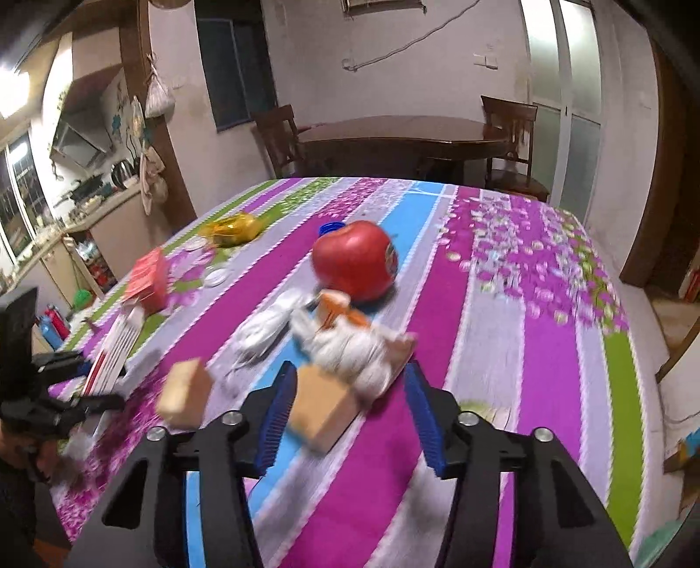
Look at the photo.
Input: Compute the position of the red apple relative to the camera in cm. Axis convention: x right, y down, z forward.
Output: [0.5, -2.8, 20.7]
